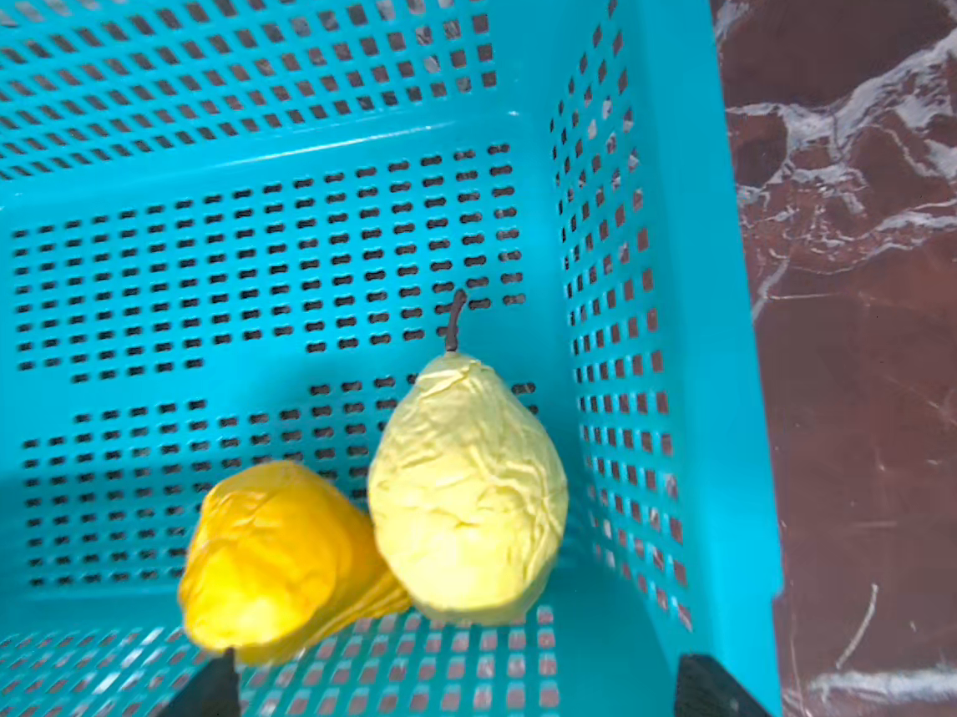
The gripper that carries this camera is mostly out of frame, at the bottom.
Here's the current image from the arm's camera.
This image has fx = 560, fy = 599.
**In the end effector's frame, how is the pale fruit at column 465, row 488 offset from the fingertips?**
Right 0.1 inches, down 1.0 inches, forward 3.2 inches

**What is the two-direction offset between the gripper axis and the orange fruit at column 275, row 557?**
Left 2.4 inches, down 2.0 inches

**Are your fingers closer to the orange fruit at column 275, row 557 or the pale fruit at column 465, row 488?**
The pale fruit

